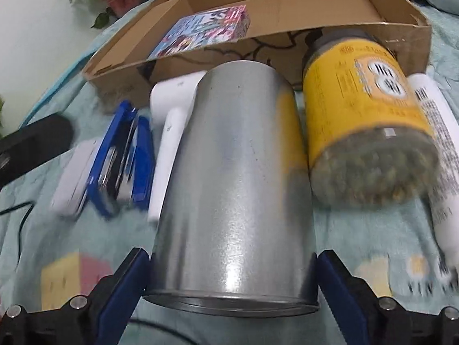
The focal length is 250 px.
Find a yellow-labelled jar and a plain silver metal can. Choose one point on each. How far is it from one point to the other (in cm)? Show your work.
Yellow-labelled jar: pixel (364, 116), depth: about 10.2 cm
Plain silver metal can: pixel (230, 177), depth: about 10.8 cm
Difference in the image plane: about 6.8 cm
Depth difference = 10.8 - 10.2 = 0.6 cm
Straight-line distance = sqrt(difference in the image plane^2 + depth difference^2) = sqrt(6.8^2 + 0.6^2) = 6.8 cm
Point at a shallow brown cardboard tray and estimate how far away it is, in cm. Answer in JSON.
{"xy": [405, 34], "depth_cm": 14.1}
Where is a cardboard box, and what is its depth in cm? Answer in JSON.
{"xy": [377, 34], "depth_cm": 15.3}
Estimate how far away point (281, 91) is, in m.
0.15
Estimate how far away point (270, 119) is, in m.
0.13
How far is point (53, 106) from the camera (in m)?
0.42
